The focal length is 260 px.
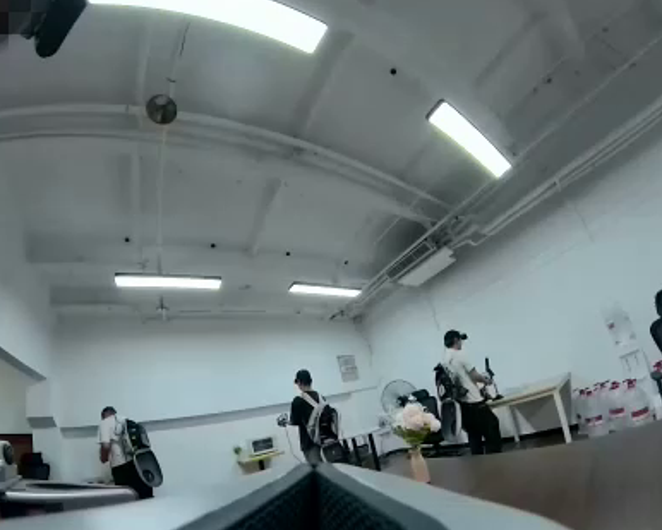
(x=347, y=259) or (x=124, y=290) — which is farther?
(x=347, y=259)

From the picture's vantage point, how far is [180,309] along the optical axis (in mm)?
3414

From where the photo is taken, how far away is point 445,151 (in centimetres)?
297.7

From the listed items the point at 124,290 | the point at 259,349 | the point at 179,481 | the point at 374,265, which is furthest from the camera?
the point at 374,265

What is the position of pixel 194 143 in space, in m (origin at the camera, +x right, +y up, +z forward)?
(-1.118, 1.078, 2.050)

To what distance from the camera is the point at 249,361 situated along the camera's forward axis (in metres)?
3.720

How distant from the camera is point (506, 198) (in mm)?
3198

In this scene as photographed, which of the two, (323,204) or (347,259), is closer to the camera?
(323,204)

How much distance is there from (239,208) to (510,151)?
3.453 m

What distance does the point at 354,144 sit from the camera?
8.883 ft

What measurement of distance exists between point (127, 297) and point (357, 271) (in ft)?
11.805

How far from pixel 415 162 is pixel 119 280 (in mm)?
3480

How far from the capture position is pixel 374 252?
13.802 ft

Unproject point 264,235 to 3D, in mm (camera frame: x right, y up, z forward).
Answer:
(-829, 386, 3299)

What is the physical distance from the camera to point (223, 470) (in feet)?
8.571

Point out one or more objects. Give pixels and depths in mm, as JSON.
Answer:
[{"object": "vase", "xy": [421, 467], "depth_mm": 691}]

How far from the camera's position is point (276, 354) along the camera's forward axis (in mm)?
4019

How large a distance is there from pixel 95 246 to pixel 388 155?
344.4 centimetres
